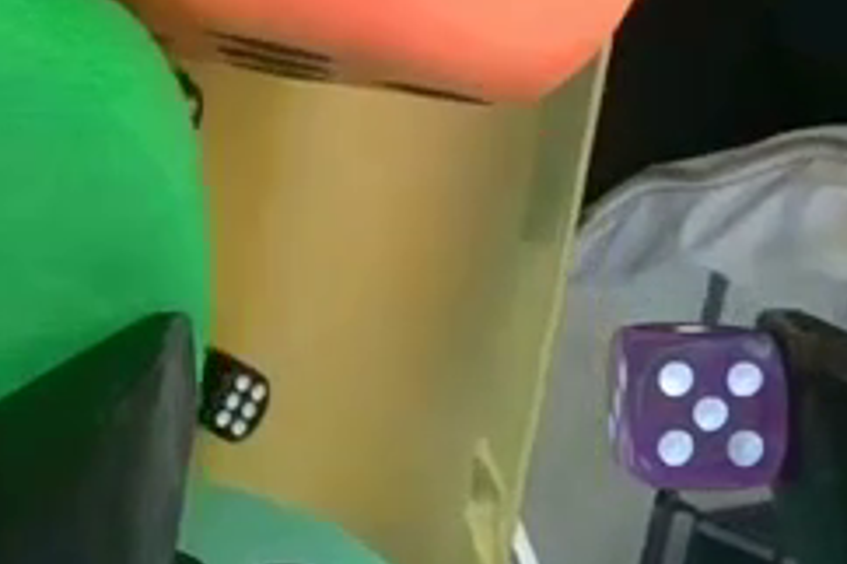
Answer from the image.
Q1. Give your best guess for how wide the tiny purple die is. Use millimetres.
A1. 15 mm.

Q2. What's the camera's distance to the tiny purple die? Use millimetres.
A2. 97 mm.

